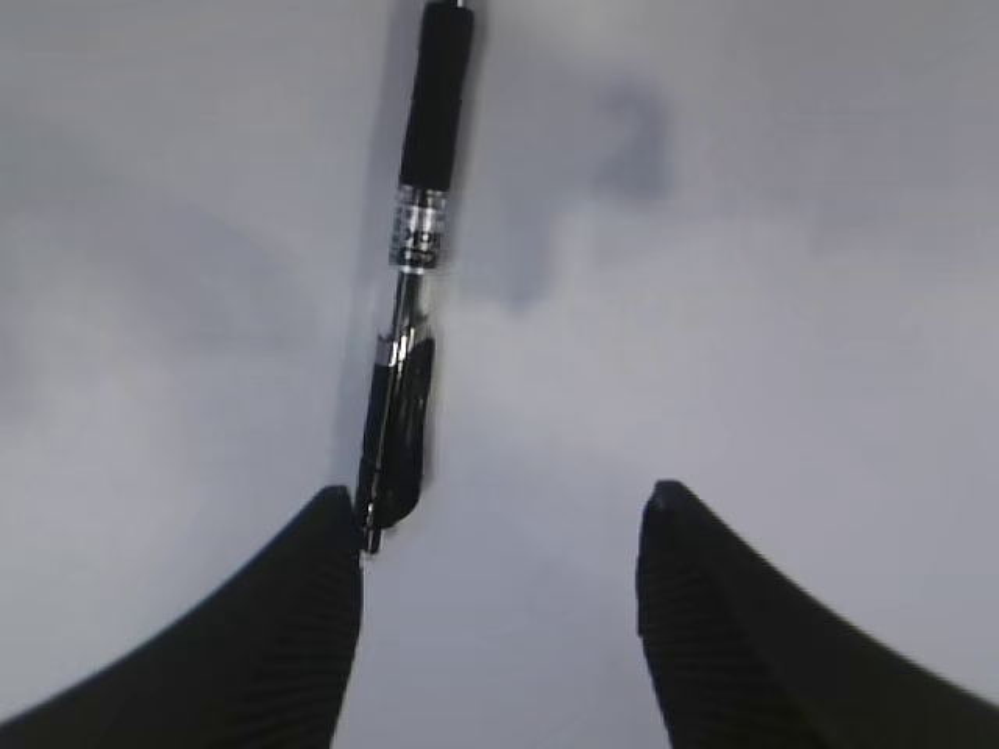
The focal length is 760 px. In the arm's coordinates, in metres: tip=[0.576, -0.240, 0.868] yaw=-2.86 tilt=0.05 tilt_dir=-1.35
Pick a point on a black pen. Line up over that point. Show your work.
Black pen: at (391, 476)
Where the gripper would land: (488, 335)
Error right in the picture ≈ -0.025 m
Error up in the picture ≈ -0.032 m
Picture right, in the arm's axes = (cos(yaw), sin(yaw)) = (cos(-2.86), sin(-2.86)) = (-0.961, -0.278)
Picture up, in the arm's axes = (-sin(yaw), cos(yaw)) = (0.278, -0.961)
Move = error right × picture right + error up × picture up = -0.025 × (-0.961, -0.278) + (-0.032) × (0.278, -0.961) = (0.015, 0.038) m
New position = tip + move = (0.576, -0.240) + (0.015, 0.038) = (0.591, -0.202) m
Distance to move = √(0.015² + 0.038²) = 0.041 m
Lined up before the move (within 0.02 m)? 0.041 ≥ 0.02, so no
